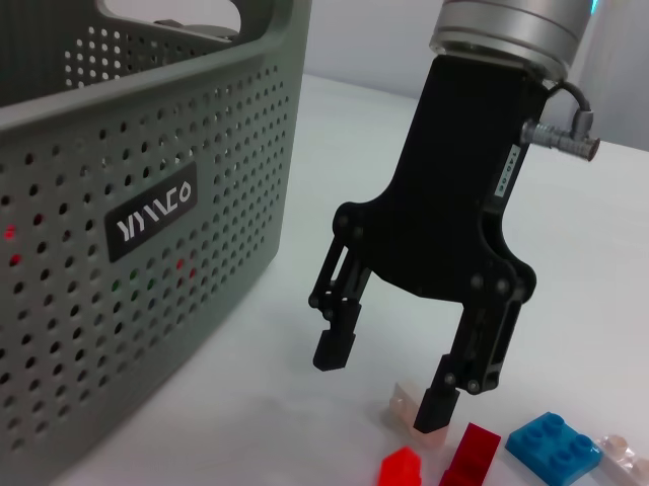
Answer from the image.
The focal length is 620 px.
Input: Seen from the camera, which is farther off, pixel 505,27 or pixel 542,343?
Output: pixel 542,343
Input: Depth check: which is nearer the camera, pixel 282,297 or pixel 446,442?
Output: pixel 446,442
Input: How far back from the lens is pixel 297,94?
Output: 13.9 inches
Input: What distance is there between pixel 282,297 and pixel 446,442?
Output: 5.4 inches
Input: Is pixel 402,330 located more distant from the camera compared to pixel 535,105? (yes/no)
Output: yes
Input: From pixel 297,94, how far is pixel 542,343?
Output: 8.2 inches
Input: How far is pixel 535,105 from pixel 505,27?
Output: 1.2 inches
